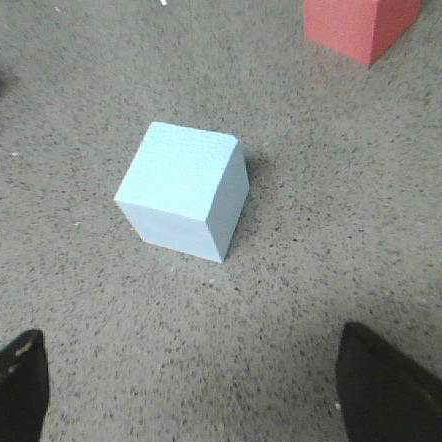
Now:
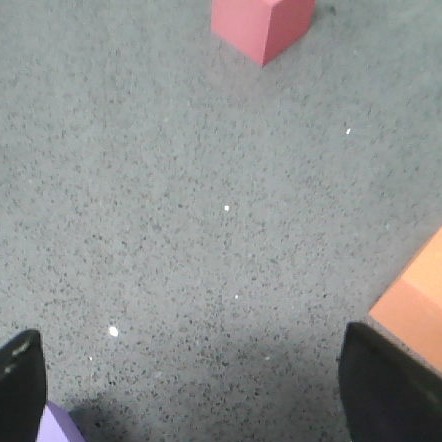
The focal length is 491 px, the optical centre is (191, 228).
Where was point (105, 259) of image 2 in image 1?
[219, 308]
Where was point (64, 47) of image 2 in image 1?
[150, 82]
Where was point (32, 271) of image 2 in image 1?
[145, 327]
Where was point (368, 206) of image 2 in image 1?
out of view
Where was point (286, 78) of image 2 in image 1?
[400, 75]
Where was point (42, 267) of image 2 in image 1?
[154, 322]
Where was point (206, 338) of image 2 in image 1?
hidden
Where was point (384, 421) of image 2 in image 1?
on the gripper
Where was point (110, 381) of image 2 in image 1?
out of view
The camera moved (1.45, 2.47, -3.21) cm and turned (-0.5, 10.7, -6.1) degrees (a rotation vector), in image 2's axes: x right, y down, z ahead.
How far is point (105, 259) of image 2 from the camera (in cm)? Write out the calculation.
Match in image 1: (219, 308)
Lens distortion: small
Without the rotation = (219, 308) rotated by (0.5, -10.7, 6.1) degrees = (119, 302)
Disparity in y = 302 - 259 = 43 px
Pixels from centre = 302 - 228 = 74 px
Depth = (focal length * move down - pixels from centre * move ahead) / disparity = (491 * 2.47 - 74 * (-3.21)) / 43 = (1212.77 - (-237.54)) / 43 = 1450.31 / 43 = 33.7 cm
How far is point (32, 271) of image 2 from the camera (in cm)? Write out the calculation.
Match in image 1: (145, 327)
Lens distortion: small
Without the rotation = (145, 327) rotated by (0.5, -10.7, 6.1) degrees = (39, 316)
Disparity in y = 316 - 271 = 45 px
Pixels from centre = 316 - 228 = 88 px
Depth = (focal length * move down - pixels from centre * move ahead) / disparity = (491 * 2.47 - 88 * (-3.21)) / 45 = (1212.77 - (-282.48)) / 45 = 1495.25 / 45 = 33.2 cm
